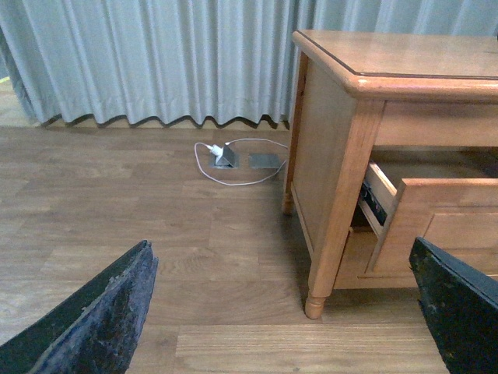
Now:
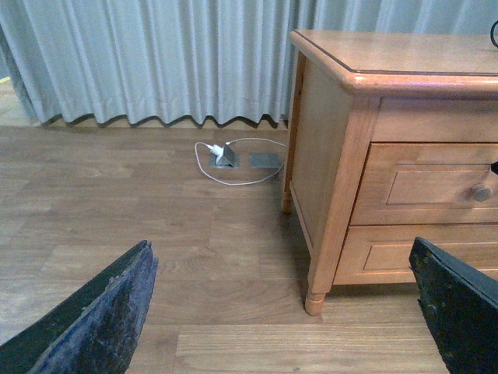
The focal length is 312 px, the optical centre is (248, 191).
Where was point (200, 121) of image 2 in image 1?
[199, 122]
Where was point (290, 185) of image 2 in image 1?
[291, 186]
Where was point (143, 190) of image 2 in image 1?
[143, 190]
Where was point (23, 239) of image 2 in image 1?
[23, 240]
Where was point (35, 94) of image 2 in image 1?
[34, 94]
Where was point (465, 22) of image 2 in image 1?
[465, 24]
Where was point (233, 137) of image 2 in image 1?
[233, 137]
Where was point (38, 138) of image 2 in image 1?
[37, 138]
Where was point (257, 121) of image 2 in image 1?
[257, 121]
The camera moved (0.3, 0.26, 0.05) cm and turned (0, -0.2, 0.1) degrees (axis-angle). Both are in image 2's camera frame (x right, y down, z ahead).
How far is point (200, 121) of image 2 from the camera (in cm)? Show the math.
Same point in image 1: (199, 122)
Lens distortion: small
Corrected for the turn = (199, 122) rotated by (0, 0.2, -0.1) degrees = (200, 122)
Shift in y = 122 - 121 = 1 px, too small to triangulate
Estimated depth ≈ 148.9 cm
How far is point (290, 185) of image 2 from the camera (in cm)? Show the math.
Same point in image 1: (291, 186)
Lens distortion: small
Corrected for the turn = (291, 186) rotated by (0, 0.2, -0.1) degrees = (292, 186)
Shift in x = 292 - 290 = 2 px, too small to triangulate
Estimated depth ≈ 89.2 cm
